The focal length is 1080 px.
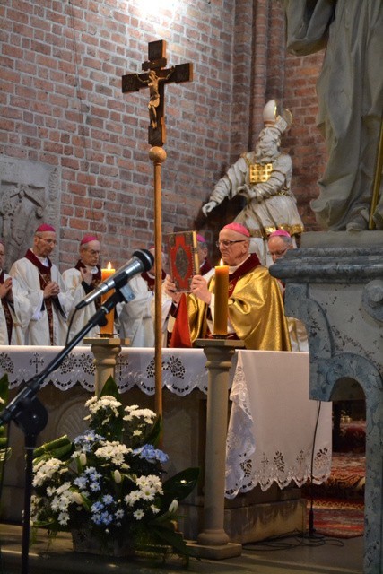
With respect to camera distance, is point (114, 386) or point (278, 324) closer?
point (114, 386)

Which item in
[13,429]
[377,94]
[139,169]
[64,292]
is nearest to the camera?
[377,94]

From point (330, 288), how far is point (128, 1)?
748cm

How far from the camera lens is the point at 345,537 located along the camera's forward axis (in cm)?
573

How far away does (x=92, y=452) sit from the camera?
493cm

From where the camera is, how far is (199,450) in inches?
214

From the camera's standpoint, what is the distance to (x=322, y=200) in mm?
4703

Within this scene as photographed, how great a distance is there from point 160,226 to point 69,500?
141cm

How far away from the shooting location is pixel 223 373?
5.18 metres

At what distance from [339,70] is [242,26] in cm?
812

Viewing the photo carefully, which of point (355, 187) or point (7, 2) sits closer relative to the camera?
point (355, 187)

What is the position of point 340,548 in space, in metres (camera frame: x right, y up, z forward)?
(0.74, -1.31, 5.39)

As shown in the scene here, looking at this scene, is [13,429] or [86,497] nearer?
[86,497]

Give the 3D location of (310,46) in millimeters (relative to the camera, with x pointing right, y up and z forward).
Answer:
(543, 1096, 4910)

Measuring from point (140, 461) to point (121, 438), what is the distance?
0.18 m

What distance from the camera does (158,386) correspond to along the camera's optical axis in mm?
5289

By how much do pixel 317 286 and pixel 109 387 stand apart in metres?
1.22

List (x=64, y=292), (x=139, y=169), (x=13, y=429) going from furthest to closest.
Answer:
(x=139, y=169), (x=64, y=292), (x=13, y=429)

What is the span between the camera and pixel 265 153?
1152 cm

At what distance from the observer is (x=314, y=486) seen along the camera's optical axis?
7324 mm

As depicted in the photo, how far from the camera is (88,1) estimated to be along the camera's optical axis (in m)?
10.8

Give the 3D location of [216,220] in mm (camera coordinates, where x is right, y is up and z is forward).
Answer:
(283, 754, 12172)

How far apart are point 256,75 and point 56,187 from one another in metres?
3.35
